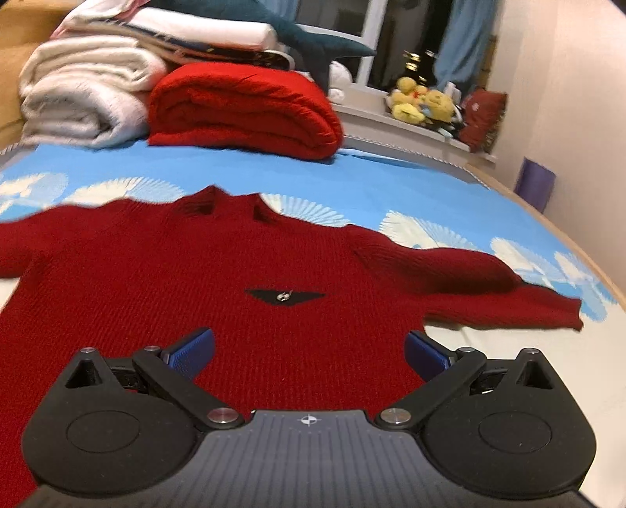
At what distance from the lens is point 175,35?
626 mm

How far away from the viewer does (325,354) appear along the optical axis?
26.4 cm

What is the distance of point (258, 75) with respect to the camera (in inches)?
26.10

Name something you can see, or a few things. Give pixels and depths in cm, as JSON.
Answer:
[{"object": "sweater", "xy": [196, 274], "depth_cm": 31.8}]

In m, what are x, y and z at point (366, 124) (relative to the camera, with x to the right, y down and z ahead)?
(0.267, -0.646, 1.244)

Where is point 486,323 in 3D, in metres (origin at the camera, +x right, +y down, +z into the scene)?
(0.246, 0.085, 0.351)

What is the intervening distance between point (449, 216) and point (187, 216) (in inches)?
24.14

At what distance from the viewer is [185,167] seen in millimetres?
623

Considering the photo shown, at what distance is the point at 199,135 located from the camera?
2.420 ft

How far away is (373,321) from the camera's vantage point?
0.309 meters

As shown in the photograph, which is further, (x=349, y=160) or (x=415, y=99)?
(x=415, y=99)

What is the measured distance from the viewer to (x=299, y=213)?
528 mm

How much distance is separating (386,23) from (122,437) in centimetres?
244.5

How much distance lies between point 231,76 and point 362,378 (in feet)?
2.460

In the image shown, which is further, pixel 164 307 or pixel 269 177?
pixel 269 177

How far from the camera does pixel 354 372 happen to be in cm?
25.1

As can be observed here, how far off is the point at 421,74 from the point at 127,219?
2.196m

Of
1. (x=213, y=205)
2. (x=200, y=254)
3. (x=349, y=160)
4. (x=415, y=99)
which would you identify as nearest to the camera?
(x=200, y=254)
